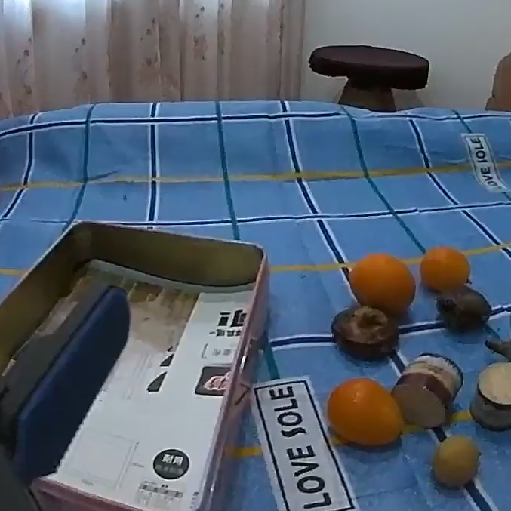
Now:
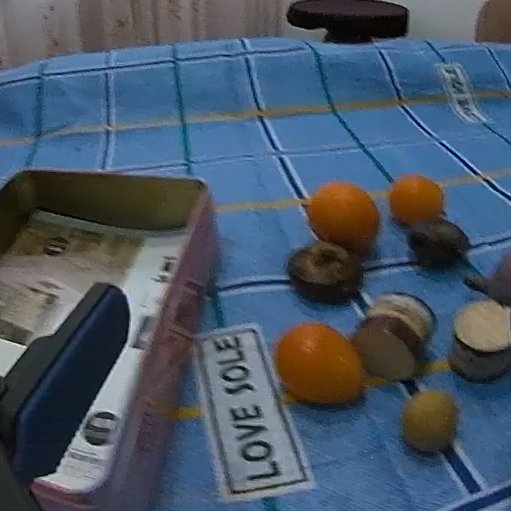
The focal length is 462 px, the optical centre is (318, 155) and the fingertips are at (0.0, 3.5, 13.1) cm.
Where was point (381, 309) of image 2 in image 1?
[417, 367]
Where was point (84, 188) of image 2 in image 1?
[142, 243]
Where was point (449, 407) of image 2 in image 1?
[472, 450]
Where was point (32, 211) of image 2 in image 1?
[88, 260]
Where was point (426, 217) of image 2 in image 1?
[454, 286]
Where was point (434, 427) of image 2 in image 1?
[459, 466]
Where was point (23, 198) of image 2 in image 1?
[81, 247]
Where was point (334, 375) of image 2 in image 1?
[378, 422]
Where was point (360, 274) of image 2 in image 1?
[396, 335]
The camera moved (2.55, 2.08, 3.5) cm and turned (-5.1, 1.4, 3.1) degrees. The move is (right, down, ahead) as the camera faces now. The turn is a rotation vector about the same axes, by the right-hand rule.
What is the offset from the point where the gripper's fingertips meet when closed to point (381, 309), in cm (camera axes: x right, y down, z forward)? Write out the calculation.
Match in image 1: (417, 367)
Lens distortion: too large to triangulate
Depth by eye ≈ 20.6 cm
Right of the camera ≈ 3.0 cm
Down from the camera ≈ 7.2 cm
Offset = (right, down, depth) - fingertips = (3.0, 7.2, 20.6) - (0.0, 3.5, 13.1) = (3.0, 3.7, 7.5) cm
Between the fingers? no
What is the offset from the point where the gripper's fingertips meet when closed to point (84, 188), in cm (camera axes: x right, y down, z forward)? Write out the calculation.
Match in image 1: (142, 243)
Lens distortion: too large to triangulate
Depth by eye ≈ 28.0 cm
Right of the camera ≈ -15.6 cm
Down from the camera ≈ 2.2 cm
Offset = (right, down, depth) - fingertips = (-15.6, 2.2, 28.0) - (0.0, 3.5, 13.1) = (-15.6, -1.3, 14.9) cm
Between the fingers? no
